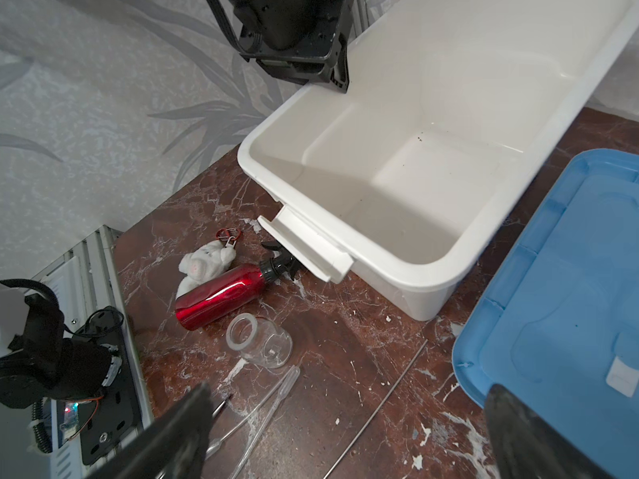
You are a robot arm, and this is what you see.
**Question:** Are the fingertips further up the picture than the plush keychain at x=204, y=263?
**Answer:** No

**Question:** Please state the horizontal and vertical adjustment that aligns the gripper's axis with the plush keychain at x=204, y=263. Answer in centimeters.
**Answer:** Left by 19.4 centimeters; down by 11.0 centimeters

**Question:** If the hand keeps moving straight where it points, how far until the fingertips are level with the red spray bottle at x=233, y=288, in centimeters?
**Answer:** Around 22.9 centimeters

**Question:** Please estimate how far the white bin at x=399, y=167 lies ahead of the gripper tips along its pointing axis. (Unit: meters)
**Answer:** Around 0.369 meters

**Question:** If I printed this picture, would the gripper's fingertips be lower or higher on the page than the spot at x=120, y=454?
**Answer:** Higher

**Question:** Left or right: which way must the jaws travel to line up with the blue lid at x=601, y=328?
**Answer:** Right

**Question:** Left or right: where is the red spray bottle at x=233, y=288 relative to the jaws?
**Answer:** Left

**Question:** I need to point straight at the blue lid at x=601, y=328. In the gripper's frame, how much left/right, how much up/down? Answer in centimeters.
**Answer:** Right by 24.8 centimeters; down by 9.8 centimeters

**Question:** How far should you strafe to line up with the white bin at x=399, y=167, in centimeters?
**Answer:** Right by 9.0 centimeters

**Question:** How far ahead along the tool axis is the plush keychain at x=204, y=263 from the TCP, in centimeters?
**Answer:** Around 26.7 centimeters

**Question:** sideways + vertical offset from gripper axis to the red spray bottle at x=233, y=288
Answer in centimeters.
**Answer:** Left by 14.1 centimeters; down by 12.2 centimeters

